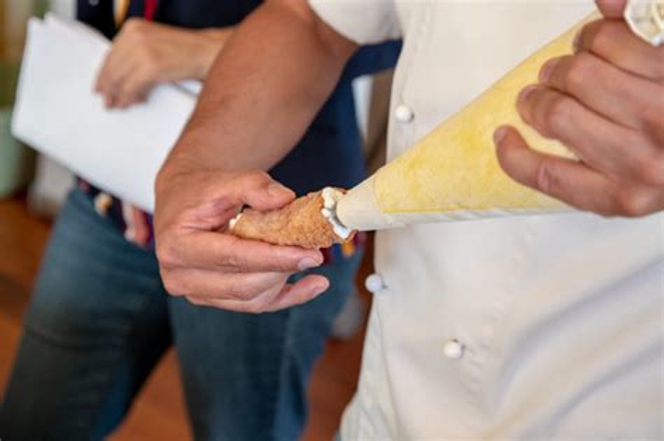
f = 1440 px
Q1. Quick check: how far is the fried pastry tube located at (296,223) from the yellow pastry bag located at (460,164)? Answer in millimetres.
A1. Approx. 224 millimetres

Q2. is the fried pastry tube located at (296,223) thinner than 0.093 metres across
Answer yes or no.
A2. Yes

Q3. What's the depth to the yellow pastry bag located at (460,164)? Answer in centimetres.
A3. Approx. 107 centimetres

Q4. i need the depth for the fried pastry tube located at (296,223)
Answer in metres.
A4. Approx. 1.25 metres

